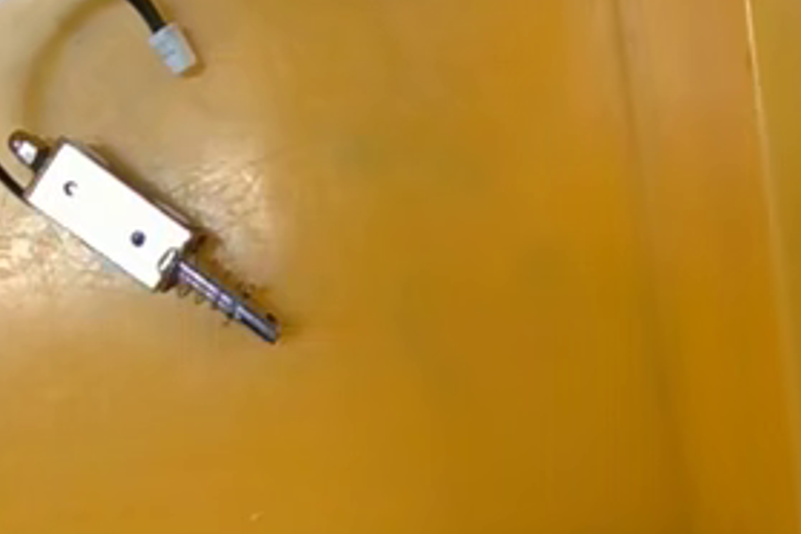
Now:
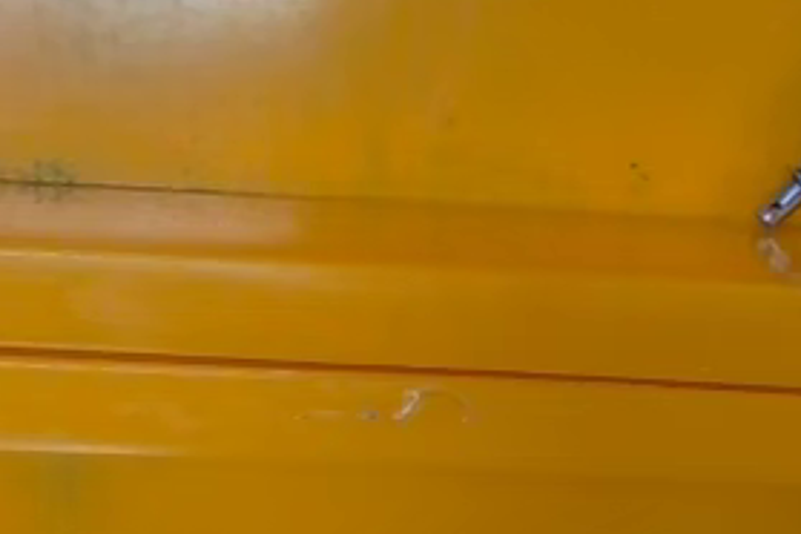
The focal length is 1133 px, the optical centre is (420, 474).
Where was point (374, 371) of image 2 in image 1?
out of view
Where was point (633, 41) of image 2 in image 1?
out of view
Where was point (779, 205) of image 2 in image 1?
out of view
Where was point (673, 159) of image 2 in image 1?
out of view
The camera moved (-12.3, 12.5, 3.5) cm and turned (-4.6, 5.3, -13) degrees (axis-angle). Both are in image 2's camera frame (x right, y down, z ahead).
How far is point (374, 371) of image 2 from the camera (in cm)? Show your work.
Same point in image 1: out of view, so can't triangulate
Estimated depth ~ 16.9 cm
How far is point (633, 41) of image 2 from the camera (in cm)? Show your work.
Same point in image 1: out of view, so can't triangulate
Estimated depth ~ 21.7 cm
